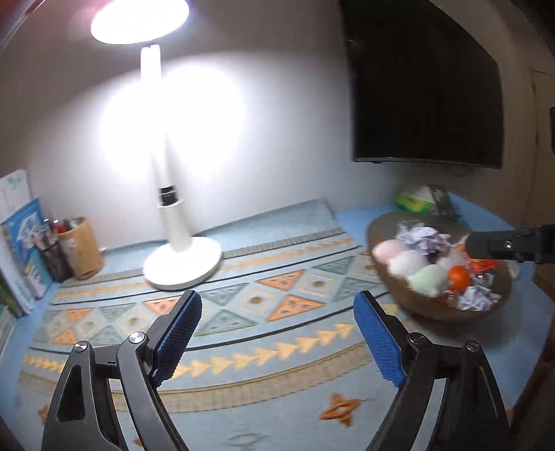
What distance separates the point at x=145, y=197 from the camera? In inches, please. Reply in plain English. The point at x=145, y=197 sits 16.5 inches from the camera.
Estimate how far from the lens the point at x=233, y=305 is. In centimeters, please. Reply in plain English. In this image, the depth of the point at x=233, y=305 is roughly 29.9 centimeters.
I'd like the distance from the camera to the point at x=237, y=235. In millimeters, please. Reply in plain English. The distance between the lens and the point at x=237, y=235 is 481 millimeters.
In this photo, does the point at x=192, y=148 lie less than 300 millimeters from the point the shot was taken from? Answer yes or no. no
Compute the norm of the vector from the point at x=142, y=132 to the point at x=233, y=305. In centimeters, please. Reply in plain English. The distance separating the point at x=142, y=132 and the point at x=233, y=305 is roughly 38.0 centimeters.
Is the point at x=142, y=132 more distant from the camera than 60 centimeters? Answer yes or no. no
